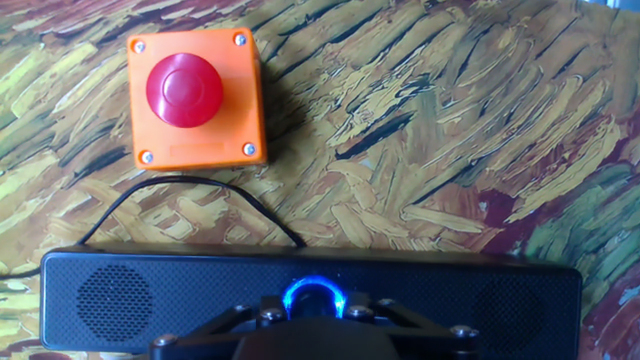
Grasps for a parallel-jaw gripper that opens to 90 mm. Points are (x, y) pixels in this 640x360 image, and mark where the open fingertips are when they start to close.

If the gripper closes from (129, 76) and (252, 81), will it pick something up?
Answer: Yes

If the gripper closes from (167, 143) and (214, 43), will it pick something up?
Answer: Yes

